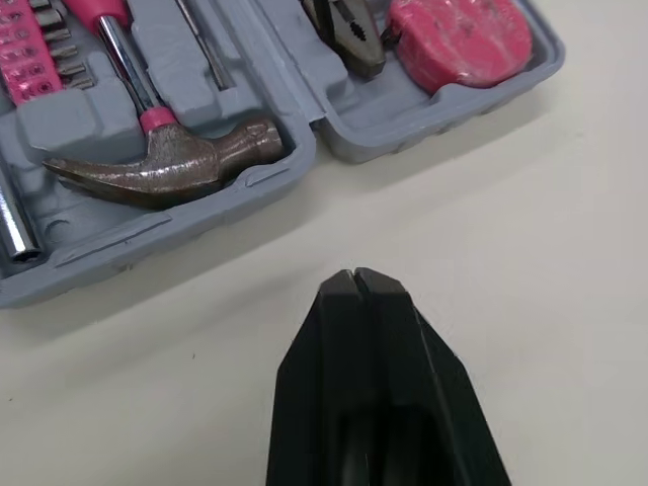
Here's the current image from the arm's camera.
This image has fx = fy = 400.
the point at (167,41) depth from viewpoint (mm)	147
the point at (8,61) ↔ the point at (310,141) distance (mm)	106
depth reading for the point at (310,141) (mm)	143
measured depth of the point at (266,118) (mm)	145
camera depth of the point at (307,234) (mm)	148
